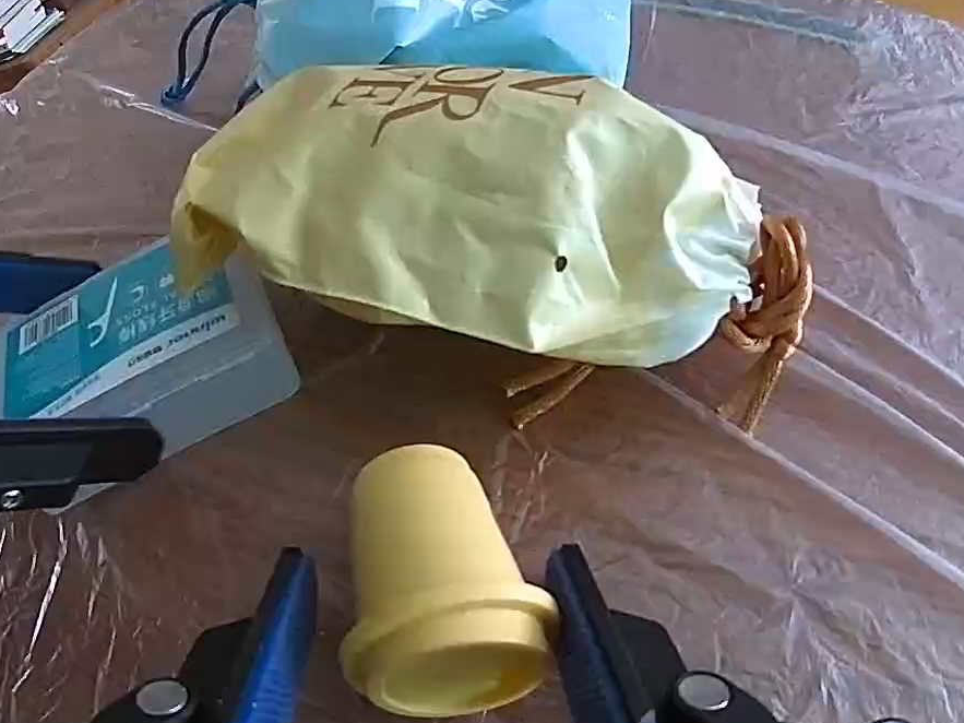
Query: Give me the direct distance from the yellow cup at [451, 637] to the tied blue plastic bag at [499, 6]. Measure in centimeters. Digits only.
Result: 18.9
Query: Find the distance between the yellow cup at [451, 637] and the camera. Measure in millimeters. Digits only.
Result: 95
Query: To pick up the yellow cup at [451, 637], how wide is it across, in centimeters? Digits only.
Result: 3.0
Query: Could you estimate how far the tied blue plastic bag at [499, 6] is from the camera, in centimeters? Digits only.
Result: 18.9
